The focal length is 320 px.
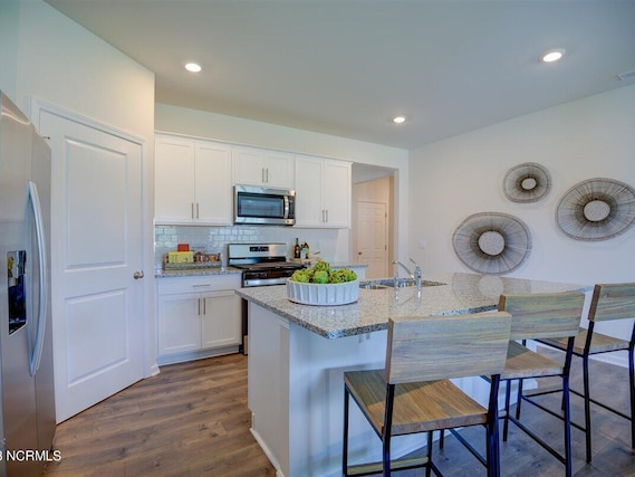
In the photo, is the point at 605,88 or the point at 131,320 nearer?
the point at 131,320

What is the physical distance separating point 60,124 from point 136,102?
2.28 feet

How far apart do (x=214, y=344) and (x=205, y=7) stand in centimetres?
277

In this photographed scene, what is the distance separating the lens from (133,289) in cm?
261

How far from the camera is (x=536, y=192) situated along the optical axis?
3.62 meters

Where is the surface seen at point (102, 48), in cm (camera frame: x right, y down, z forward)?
(-157, -139, 235)

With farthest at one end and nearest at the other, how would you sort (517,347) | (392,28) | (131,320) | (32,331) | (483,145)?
(483,145) → (131,320) → (392,28) → (517,347) → (32,331)

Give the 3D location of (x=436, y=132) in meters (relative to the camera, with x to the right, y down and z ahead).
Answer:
(1.63, -1.45, 4.38)

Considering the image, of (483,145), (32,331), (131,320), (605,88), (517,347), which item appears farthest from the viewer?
(483,145)

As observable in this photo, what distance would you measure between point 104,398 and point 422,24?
11.4ft

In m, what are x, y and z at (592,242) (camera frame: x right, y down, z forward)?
(2.76, 0.04, 3.22)

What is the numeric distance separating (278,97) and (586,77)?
2.81 meters

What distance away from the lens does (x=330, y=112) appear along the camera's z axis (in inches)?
144

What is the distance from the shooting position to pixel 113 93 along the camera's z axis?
2.45m

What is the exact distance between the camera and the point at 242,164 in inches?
142

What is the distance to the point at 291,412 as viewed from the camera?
4.87 feet

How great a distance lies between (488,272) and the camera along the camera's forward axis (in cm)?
409

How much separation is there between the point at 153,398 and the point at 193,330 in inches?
29.2

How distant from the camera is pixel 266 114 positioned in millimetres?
3721

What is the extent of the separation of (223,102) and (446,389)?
3270mm

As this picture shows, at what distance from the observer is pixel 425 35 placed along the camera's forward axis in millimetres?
2254

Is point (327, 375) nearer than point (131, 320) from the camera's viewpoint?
Yes

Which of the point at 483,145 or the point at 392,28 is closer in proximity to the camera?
the point at 392,28
